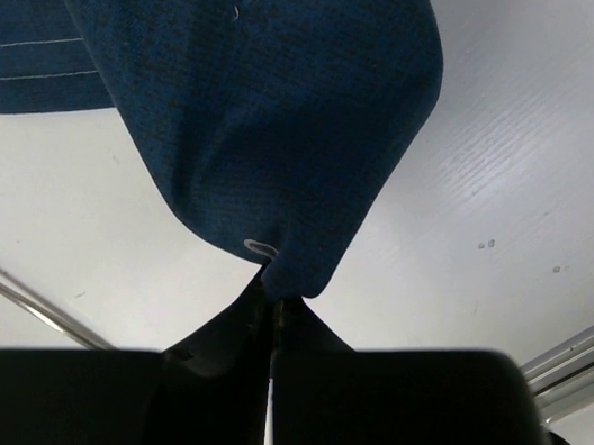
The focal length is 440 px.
Q1. Which of these two is further from the camera: the spot at (145, 53), the spot at (39, 338)?
A1. spot at (39, 338)

Q2. how far away is the spot at (311, 245) from the camera in this shot
Use metres. Number only.
A2. 0.133

Q3. Can you estimate how far the spot at (39, 338) is from the spot at (344, 3) in metres? Number only.
A3. 0.330

Q4. Depth reading at the spot at (344, 3) in metres? Number only.
A4. 0.152

Q5. Could you tell me how far apart the spot at (145, 53) and the spot at (536, 107) really are in metres? Number only.
A5. 0.167

Q6. From where the camera sits, does the spot at (536, 107) lie nearer than the spot at (309, 20)?
A6. nope

